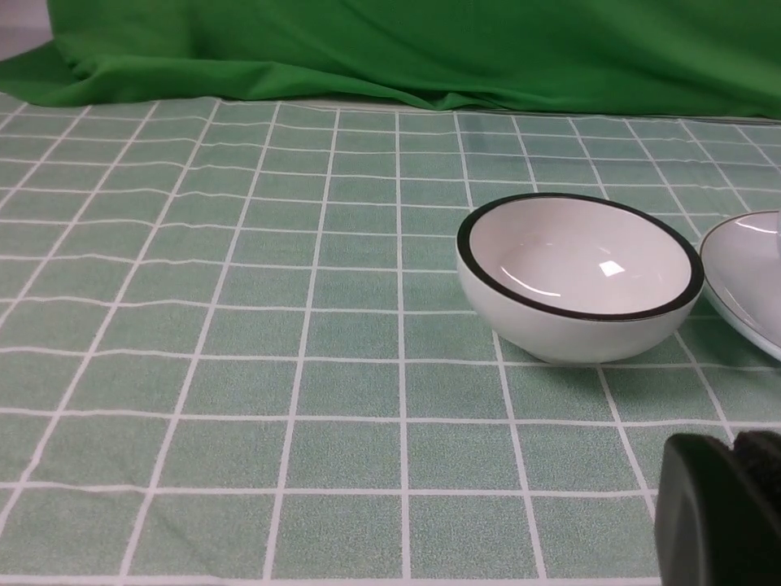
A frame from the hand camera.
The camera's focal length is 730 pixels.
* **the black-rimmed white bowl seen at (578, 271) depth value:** 37 cm
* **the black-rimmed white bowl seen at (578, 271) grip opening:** 11 cm
